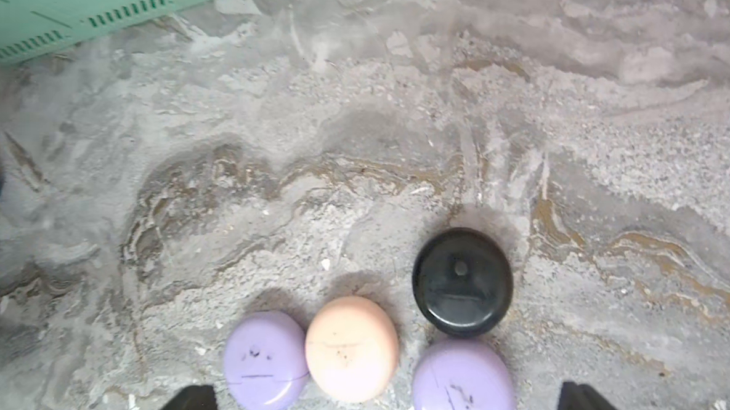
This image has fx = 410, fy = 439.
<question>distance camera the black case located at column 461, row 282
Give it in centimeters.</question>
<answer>I'd estimate 19.9cm.</answer>
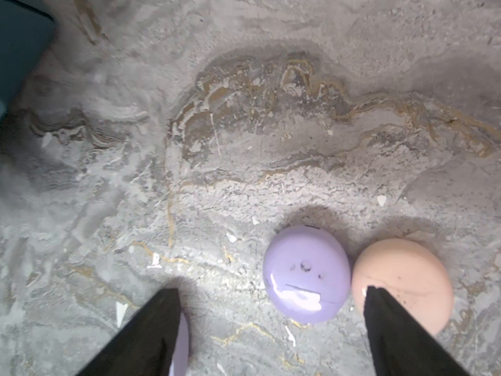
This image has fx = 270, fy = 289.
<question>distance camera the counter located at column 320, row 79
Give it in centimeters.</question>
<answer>I'd estimate 15.9cm.</answer>
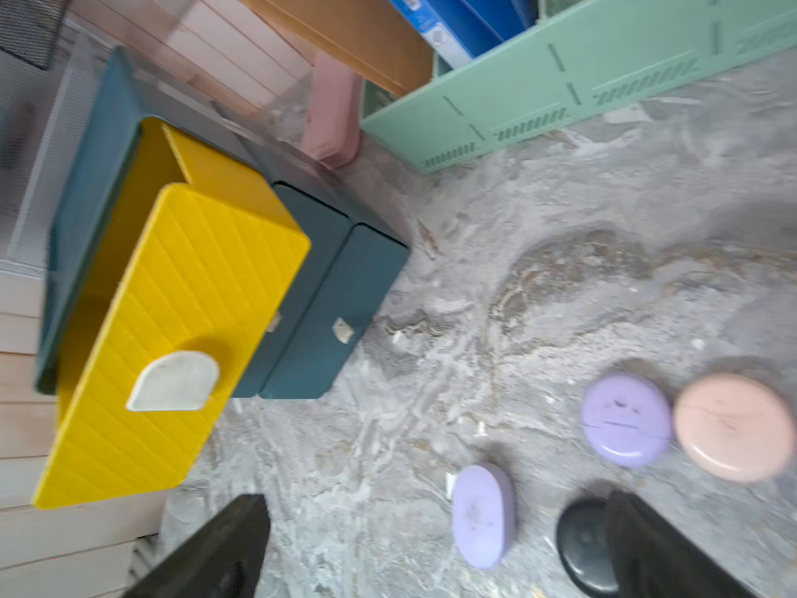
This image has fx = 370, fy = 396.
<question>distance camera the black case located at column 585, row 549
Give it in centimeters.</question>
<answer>I'd estimate 21.1cm.</answer>
